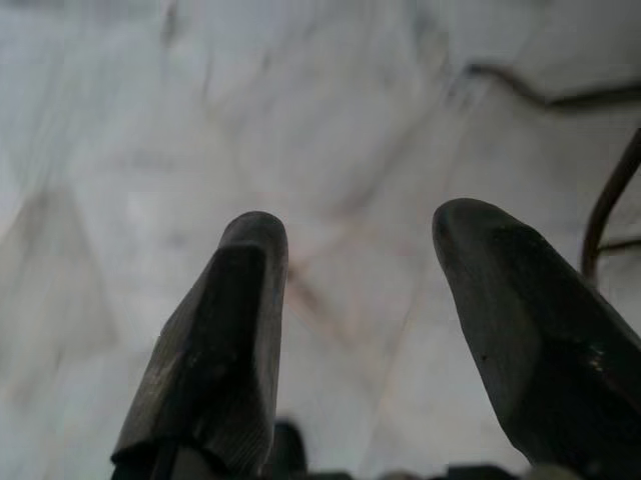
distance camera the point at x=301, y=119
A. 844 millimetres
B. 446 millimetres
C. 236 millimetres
A

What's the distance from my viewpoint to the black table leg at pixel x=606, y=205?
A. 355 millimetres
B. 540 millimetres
B

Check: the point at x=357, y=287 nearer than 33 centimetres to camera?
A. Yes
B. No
B

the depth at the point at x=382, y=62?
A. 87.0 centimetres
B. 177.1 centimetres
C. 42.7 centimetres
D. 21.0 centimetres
A

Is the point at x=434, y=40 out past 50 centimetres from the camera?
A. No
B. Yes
B

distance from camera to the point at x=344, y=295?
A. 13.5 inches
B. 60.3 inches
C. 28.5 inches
C

